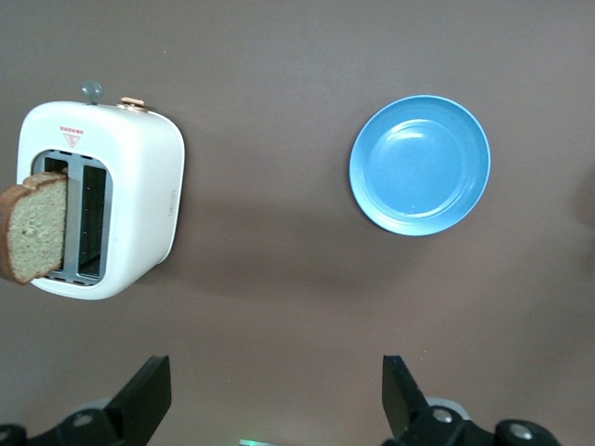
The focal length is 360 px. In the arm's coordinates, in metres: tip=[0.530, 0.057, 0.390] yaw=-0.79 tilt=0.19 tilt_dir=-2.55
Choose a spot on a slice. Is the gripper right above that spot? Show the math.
Slice: pixel (32, 206)
Where the gripper would land: (302, 197)
Offset right in the image ≈ -0.260 m
Offset up in the image ≈ 0.033 m (as if seen from straight overhead; perspective puts the point's pixel below the landing spot)
Image right, in the arm's axes = (cos(yaw), sin(yaw)) = (cos(-0.79), sin(-0.79)) = (0.704, -0.710)
Image up, in the arm's axes = (-sin(yaw), cos(yaw)) = (0.710, 0.704)
Move = offset right · image right + offset up · image up = -0.260 · (0.704, -0.710) + 0.033 · (0.710, 0.704) = (-0.160, 0.208) m
Target = tip + move = (0.530, 0.057) + (-0.160, 0.208) = (0.370, 0.265) m
Distance to move = √((-0.160)² + 0.208²) = 0.262 m
Lined up (within 0.02 m)? 0.262 ≥ 0.02, so no
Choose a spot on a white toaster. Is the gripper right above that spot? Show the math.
White toaster: pixel (121, 152)
Where the gripper would land: (302, 197)
Offset right in the image ≈ -0.186 m
Offset up in the image ≈ 0.081 m
Image right, in the arm's axes = (cos(yaw), sin(yaw)) = (cos(-0.79), sin(-0.79)) = (0.704, -0.710)
Image up, in the arm's axes = (-sin(yaw), cos(yaw)) = (0.710, 0.704)
Move = offset right · image right + offset up · image up = -0.186 · (0.704, -0.710) + 0.081 · (0.710, 0.704) = (-0.073, 0.189) m
Target = tip + move = (0.530, 0.057) + (-0.073, 0.189) = (0.457, 0.246) m
Distance to move = √((-0.073)² + 0.189²) = 0.203 m
Lined up (within 0.02 m)? 0.203 ≥ 0.02, so no
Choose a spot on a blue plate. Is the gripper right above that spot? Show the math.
Blue plate: pixel (420, 155)
Where the gripper would land: (302, 197)
Offset right in the image ≈ 0.174 m
Offset up in the image ≈ 0.060 m
Image right, in the arm's axes = (cos(yaw), sin(yaw)) = (cos(-0.79), sin(-0.79)) = (0.704, -0.710)
Image up, in the arm's axes = (-sin(yaw), cos(yaw)) = (0.710, 0.704)
Move = offset right · image right + offset up · image up = 0.174 · (0.704, -0.710) + 0.060 · (0.710, 0.704) = (0.165, -0.081) m
Target = tip + move = (0.530, 0.057) + (0.165, -0.081) = (0.695, -0.024) m
Distance to move = √(0.165² + (-0.081)²) = 0.184 m
Lined up (within 0.02 m)? 0.184 ≥ 0.02, so no
